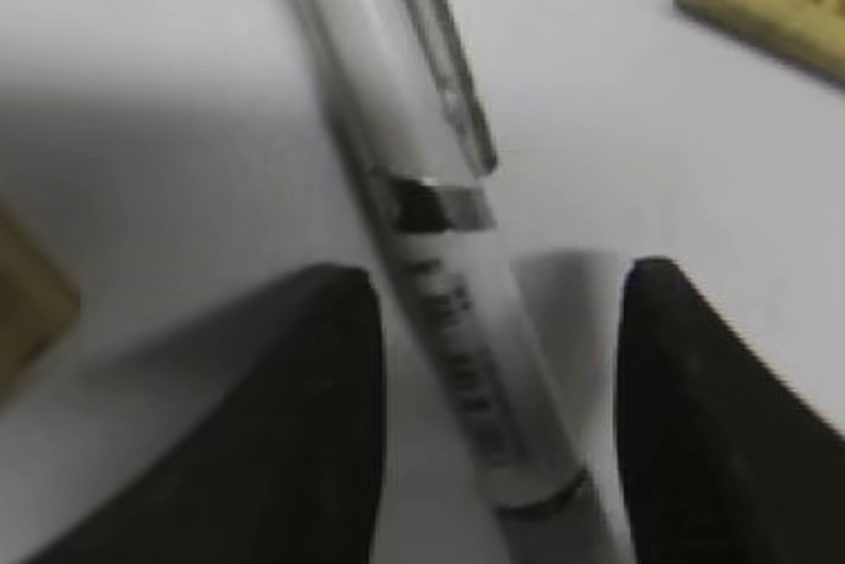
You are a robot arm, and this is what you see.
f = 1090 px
Relative to the jaws and in their own frame, the pen is 1.2cm to the left, 3.3cm up and 0.7cm forward.
